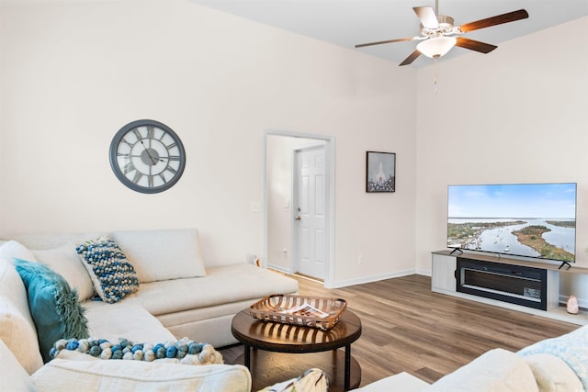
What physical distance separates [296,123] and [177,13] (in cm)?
172

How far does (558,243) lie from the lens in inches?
155

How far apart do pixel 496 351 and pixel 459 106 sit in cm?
501

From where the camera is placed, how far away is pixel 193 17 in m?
3.87

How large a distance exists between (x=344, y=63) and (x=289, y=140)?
5.07 ft

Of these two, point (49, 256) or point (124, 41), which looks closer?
point (49, 256)

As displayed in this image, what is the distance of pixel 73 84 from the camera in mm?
3289

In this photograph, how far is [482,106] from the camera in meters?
5.01

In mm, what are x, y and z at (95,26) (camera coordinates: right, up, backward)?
(-1778, 1520, -3391)

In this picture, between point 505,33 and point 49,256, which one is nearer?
point 49,256

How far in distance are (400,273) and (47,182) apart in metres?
4.58

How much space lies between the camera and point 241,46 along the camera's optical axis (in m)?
4.17

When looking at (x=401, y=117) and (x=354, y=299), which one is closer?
(x=354, y=299)

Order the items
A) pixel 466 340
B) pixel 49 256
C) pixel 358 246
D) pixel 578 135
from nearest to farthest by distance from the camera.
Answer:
1. pixel 49 256
2. pixel 466 340
3. pixel 578 135
4. pixel 358 246

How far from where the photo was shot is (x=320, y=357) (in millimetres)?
2670

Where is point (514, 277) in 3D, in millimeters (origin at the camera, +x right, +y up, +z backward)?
(2380, -884, -4102)

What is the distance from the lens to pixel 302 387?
2.42 ft

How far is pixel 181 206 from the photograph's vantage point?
381 cm

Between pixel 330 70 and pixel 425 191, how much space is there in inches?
91.9

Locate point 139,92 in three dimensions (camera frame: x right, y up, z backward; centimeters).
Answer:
(-147, 98, -359)

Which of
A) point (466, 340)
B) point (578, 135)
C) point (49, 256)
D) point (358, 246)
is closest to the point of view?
point (49, 256)

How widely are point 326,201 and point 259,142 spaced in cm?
126

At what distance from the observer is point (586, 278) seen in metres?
4.06
